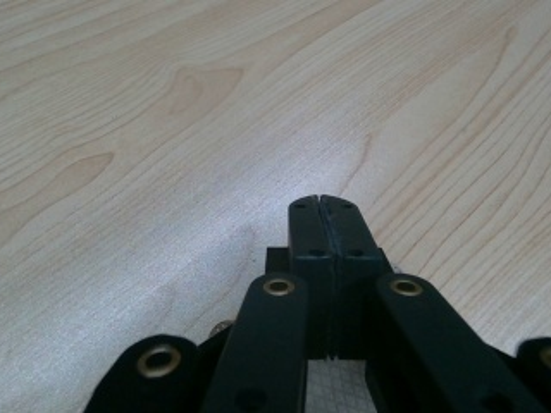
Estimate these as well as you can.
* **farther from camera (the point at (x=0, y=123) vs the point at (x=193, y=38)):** the point at (x=193, y=38)
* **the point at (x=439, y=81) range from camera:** 173mm
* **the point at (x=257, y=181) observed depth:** 143mm
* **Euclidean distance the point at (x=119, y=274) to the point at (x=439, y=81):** 160mm
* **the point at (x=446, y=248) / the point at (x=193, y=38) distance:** 143mm
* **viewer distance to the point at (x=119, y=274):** 124mm
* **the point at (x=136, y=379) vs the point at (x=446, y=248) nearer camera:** the point at (x=136, y=379)
